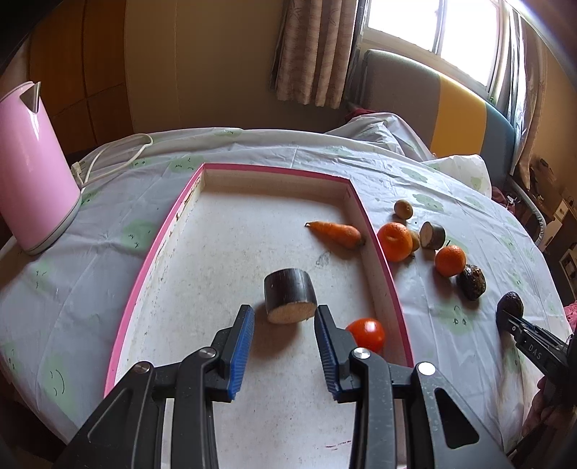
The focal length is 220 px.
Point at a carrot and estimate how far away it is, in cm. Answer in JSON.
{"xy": [345, 235], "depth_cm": 21.1}
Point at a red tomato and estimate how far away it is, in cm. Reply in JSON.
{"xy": [367, 331], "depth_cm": 13.5}
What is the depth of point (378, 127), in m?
0.59
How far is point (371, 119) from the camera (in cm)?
63.1
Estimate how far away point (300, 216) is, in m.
0.24
